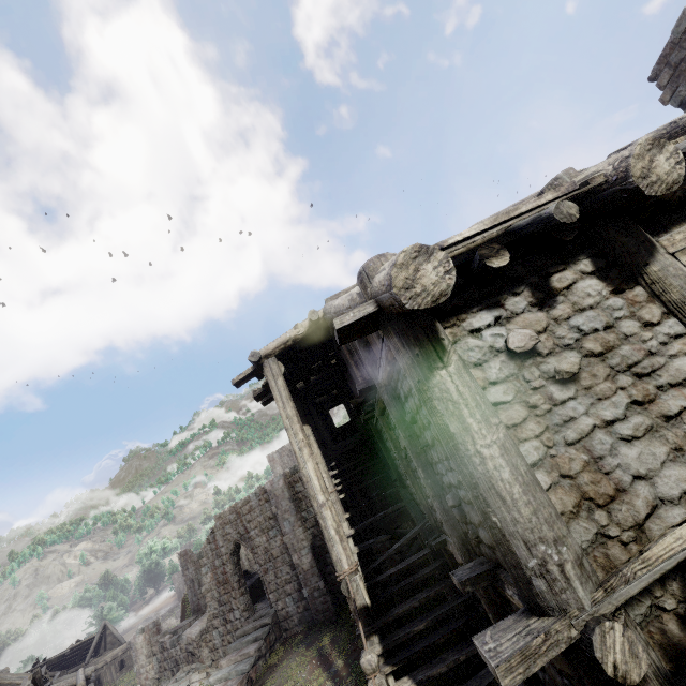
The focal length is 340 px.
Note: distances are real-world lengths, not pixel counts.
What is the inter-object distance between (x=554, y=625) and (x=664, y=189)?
3788 millimetres

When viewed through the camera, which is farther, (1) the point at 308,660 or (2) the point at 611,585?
(1) the point at 308,660

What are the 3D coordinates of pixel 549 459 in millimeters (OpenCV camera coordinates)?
(1742, 982, 2896)

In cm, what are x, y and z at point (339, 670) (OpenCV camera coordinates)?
(-14, 1255, 1314)

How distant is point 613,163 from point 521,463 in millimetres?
3074

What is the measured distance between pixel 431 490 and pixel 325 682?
44.0 ft

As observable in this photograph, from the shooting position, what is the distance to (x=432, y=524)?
22.9 feet

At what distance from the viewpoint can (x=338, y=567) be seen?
6941 mm

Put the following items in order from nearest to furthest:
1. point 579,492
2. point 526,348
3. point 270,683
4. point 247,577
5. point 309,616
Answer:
point 579,492, point 526,348, point 270,683, point 309,616, point 247,577

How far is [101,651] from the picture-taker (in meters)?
42.6

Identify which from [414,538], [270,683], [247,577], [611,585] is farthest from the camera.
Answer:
[247,577]

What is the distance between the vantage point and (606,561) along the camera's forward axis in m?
2.54

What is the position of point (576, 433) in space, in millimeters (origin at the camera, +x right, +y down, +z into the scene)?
(2024, 787, 2979)

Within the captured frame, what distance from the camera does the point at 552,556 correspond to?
2.49 meters

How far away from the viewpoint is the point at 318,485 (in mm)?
7582

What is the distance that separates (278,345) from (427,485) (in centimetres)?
531

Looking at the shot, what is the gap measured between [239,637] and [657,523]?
2284 cm

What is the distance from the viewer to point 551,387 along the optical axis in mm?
3184

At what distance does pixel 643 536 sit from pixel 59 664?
6203 centimetres

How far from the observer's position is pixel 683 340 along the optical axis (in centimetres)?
328

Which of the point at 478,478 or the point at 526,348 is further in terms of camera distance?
the point at 526,348

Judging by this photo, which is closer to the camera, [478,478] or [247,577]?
[478,478]

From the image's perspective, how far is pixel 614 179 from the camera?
3355mm
